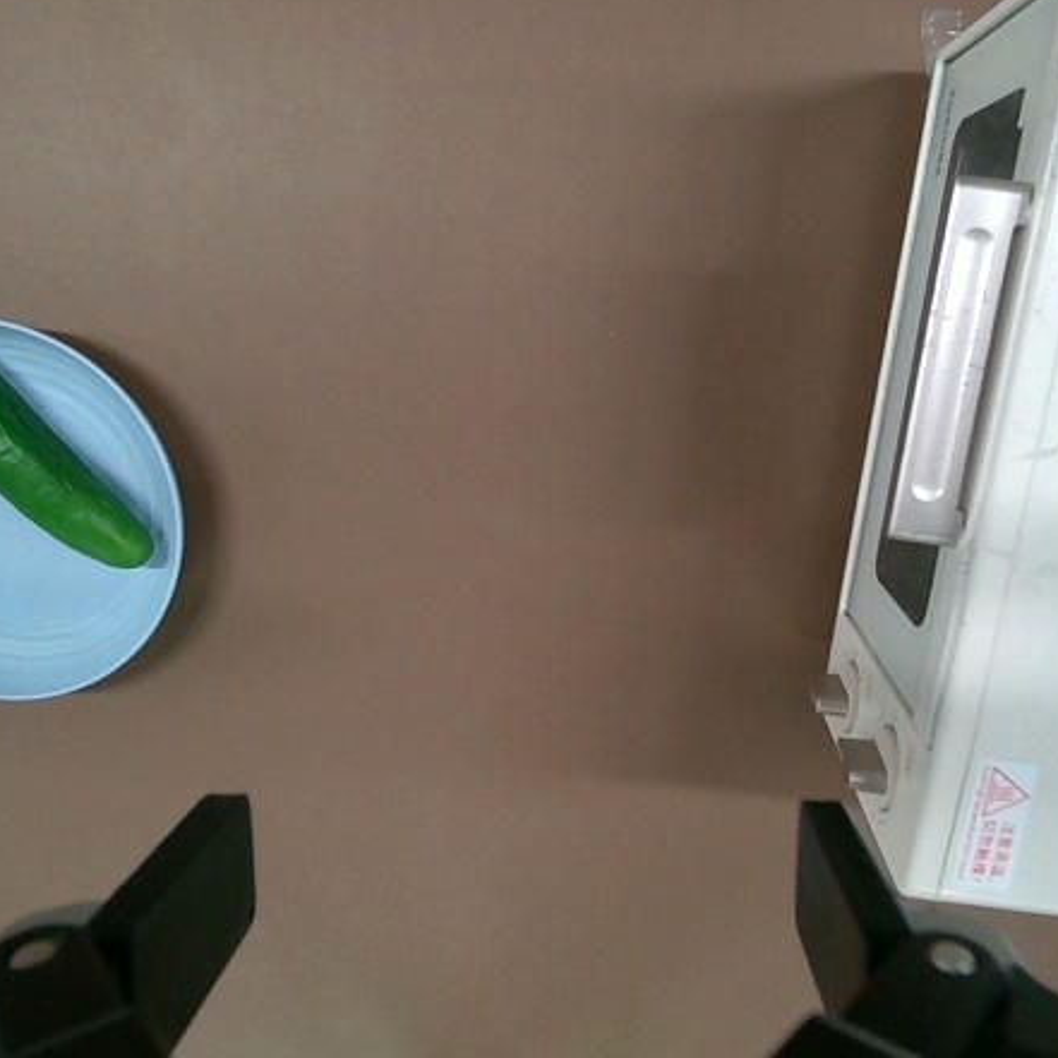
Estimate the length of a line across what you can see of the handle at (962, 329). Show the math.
True span ≈ 13.2 cm
Endpoints: (919, 543), (992, 181)
Apparent span = sqrt((992 - 919)^2 + (543 - 181)^2) = 369 px
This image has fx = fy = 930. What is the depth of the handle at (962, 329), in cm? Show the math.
Depth = focal length * true span / apparent span = 930 * 13.2 / 369 = 33.3 cm
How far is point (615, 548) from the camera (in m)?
0.549
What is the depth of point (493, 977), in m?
0.610
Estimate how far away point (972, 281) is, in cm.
32.8
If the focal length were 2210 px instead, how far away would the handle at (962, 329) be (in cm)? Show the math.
Depth = focal length * true span / apparent span = 2210 * 13.2 / 369 = 79.1 cm
